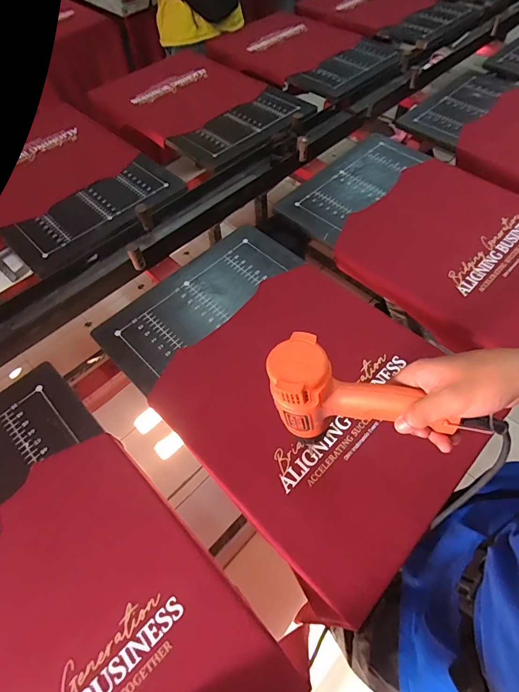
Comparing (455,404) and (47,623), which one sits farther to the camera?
(47,623)

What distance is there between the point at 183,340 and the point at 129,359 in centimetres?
9.8

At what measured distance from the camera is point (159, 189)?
2.888 ft

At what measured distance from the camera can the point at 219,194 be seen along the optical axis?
800 mm

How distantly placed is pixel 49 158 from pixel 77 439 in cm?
80.4

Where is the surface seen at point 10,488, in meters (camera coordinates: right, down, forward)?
(-0.480, 0.274, 0.689)

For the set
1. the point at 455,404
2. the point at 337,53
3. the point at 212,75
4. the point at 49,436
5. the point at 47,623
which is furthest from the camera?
the point at 337,53

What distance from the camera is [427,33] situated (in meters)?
1.324

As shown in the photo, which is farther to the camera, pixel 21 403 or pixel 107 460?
pixel 21 403

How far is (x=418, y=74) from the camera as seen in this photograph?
42.79 inches

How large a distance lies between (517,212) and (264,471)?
793 mm

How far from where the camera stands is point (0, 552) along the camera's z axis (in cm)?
45.6

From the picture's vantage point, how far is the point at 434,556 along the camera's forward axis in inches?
18.54

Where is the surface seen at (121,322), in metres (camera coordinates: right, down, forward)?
(-0.256, -0.043, 0.662)

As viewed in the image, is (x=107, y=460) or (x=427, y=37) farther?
(x=427, y=37)

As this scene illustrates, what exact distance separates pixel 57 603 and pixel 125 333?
1.302 ft

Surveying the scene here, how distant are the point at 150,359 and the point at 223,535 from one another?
0.833 meters

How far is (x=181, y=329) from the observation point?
654 millimetres

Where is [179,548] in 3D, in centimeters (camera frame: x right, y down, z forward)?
(-10.3, 26.2, 46.3)

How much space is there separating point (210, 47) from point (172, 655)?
5.768ft

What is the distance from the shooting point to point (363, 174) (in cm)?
87.8

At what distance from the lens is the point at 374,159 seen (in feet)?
2.956

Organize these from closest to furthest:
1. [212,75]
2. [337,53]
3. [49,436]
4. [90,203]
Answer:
[49,436] < [90,203] < [212,75] < [337,53]
